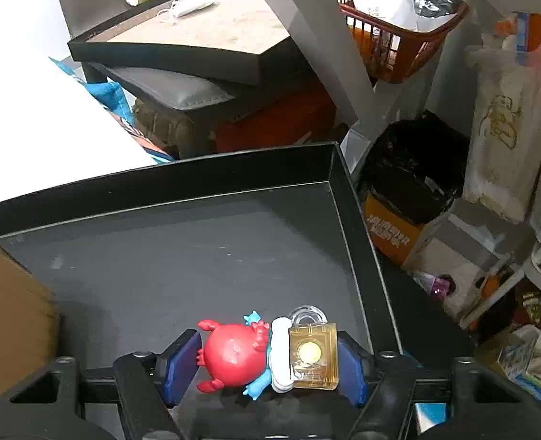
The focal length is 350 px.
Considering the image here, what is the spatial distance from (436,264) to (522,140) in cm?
45.8

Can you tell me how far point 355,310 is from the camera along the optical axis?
0.188m

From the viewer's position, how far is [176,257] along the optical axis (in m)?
0.209

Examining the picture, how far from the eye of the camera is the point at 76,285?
0.199 metres

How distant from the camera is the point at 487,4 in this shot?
367 millimetres

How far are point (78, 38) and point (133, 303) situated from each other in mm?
477

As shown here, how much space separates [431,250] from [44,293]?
2.566 ft

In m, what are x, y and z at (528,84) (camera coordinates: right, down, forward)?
(0.291, -0.162, 0.304)

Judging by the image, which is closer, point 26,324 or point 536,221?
point 26,324

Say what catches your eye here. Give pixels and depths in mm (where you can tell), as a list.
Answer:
- red crab toy [235,357]: 119 mm
- black tray [161,252]: 211 mm
- red basket [399,42]: 315 mm
- clear yellow block [313,357]

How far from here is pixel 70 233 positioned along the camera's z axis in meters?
0.221

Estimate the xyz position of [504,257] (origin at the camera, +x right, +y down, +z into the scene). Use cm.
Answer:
(51.3, 7.1, 65.4)

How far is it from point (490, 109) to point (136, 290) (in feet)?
1.407

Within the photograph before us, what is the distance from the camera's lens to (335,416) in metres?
0.156

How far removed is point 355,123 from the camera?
19.03 inches

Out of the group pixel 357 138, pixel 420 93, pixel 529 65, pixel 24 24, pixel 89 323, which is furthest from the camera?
pixel 24 24

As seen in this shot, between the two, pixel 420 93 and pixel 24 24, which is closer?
pixel 420 93

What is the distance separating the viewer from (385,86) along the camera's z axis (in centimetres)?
43.5
